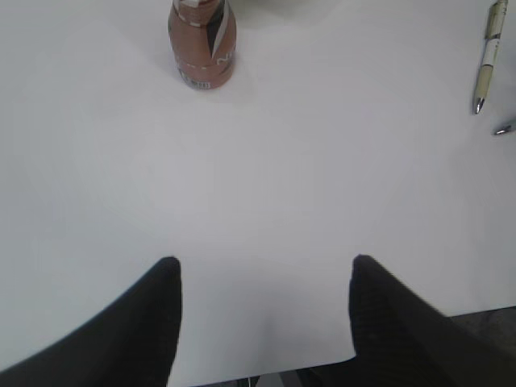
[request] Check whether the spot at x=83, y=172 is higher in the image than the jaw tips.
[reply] yes
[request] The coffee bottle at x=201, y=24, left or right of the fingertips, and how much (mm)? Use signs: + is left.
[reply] 46
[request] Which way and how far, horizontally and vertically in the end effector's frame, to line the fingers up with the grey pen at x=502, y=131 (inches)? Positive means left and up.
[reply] [-10.0, -1.2]
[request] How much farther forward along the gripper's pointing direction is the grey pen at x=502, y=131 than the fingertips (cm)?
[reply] 31.4
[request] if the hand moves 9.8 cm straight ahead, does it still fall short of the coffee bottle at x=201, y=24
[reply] yes
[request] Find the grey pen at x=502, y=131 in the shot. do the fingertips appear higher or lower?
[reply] lower
